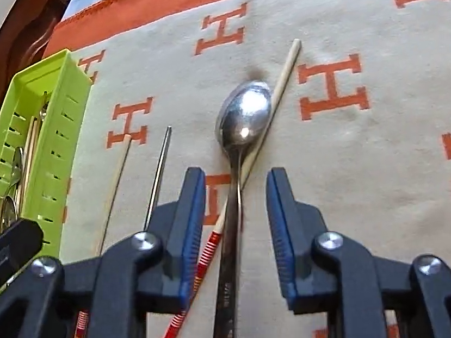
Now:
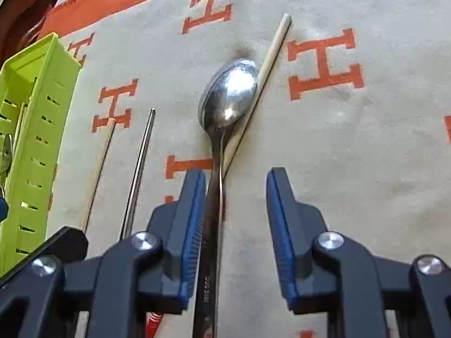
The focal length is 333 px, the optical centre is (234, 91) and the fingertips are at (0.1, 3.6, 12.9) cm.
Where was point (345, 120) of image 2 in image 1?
[352, 138]
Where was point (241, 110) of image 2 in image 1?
[256, 130]
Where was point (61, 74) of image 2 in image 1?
[73, 90]
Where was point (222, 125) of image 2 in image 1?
[239, 143]
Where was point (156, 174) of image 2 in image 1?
[174, 188]
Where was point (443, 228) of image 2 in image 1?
[441, 234]
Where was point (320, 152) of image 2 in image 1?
[330, 168]
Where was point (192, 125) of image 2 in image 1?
[210, 143]
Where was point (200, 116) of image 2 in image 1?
[217, 134]
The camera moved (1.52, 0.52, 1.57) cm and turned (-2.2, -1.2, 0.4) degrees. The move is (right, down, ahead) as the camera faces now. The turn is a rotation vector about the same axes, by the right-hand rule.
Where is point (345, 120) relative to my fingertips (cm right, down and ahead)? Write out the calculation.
In image 1: (352, 138)
Lens distortion: too large to triangulate
Estimated depth ≈ 17.8 cm
Right of the camera ≈ 6.1 cm
Down from the camera ≈ 1.6 cm
From the fingertips = (right, down, depth) - fingertips = (6.1, 1.6, 17.8) - (0.1, 3.6, 12.9) = (6.0, -2.0, 4.9) cm
Is that point where the fingertips would close? no
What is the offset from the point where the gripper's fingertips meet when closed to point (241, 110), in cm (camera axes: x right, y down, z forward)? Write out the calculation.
In image 1: (256, 130)
Lens distortion: small
With the camera's turn undone = (256, 130) rotated by (2.2, 1.2, -0.4) degrees = (263, 117)
Parallax in x = 263 - 241 = 22 px
Pixels from centre = 263 - 234 = 29 px
Depth = (focal length * move right - pixels from centre * move ahead) / parallax = (333 * 1.52 - 29 * 1.57) / 22 = (506.16 - 45.53) / 22 = 460.63 / 22 = 20.9 cm
Right of the camera = (x - centre x) * depth / focal length = (241 - 234) * 20.9 / 333 = 0.4 cm
Down from the camera = (y - centre y) * depth / focal length = (110 - 91) * 20.9 / 333 = 1.2 cm
From the fingertips = (right, down, depth) - fingertips = (0.4, 1.2, 20.9) - (0.1, 3.6, 12.9) = (0.3, -2.4, 8.0) cm
Is that point where the fingertips would close? no
